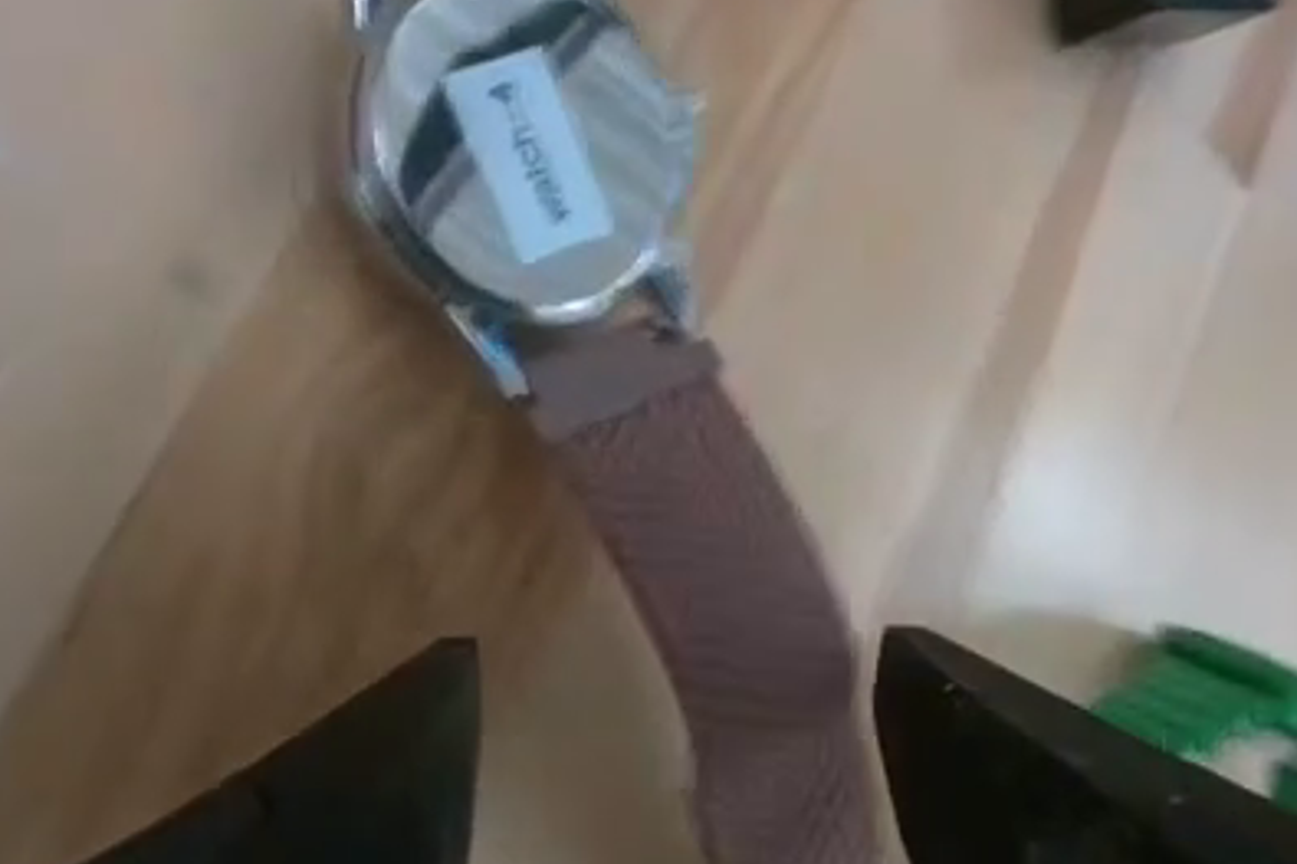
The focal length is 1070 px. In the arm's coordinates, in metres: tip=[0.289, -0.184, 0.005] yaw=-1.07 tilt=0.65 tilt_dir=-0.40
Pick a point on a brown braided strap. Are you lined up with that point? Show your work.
Brown braided strap: at (664, 464)
Going straight down, the gripper lands at: (692, 682)
Offset right in the picture ≈ -0.006 m
Offset up in the picture ≈ 0.022 m
Picture right, in the arm's axes = (cos(yaw), sin(yaw)) = (cos(-1.07), sin(-1.07)) = (0.480, -0.877)
Picture up, in the arm's axes = (-sin(yaw), cos(yaw)) = (0.877, 0.480)
Move = offset right × picture right + offset up × picture up = -0.006 × (0.480, -0.877) + 0.022 × (0.877, 0.480) = (0.016, 0.016) m
Target = tip + move = (0.289, -0.184) + (0.016, 0.016) = (0.305, -0.168) m
Distance to move = √(0.016² + 0.016²) = 0.023 m
Lined up (within 0.02 m)? 0.023 ≥ 0.02, so no
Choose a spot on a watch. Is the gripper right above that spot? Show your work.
Watch: at (517, 119)
Going straight down, the gripper lands at: (692, 682)
Offset right in the picture ≈ -0.020 m
Offset up in the picture ≈ 0.054 m
Picture right, in the arm's axes = (cos(yaw), sin(yaw)) = (cos(-1.07), sin(-1.07)) = (0.480, -0.877)
Picture up, in the arm's axes = (-sin(yaw), cos(yaw)) = (0.877, 0.480)
Move = offset right × picture right + offset up × picture up = -0.020 × (0.480, -0.877) + 0.054 × (0.877, 0.480) = (0.038, 0.043) m
Target = tip + move = (0.289, -0.184) + (0.038, 0.043) = (0.327, -0.141) m
Distance to move = √(0.038² + 0.043²) = 0.057 m
Lined up (within 0.02 m)? 0.057 ≥ 0.02, so no
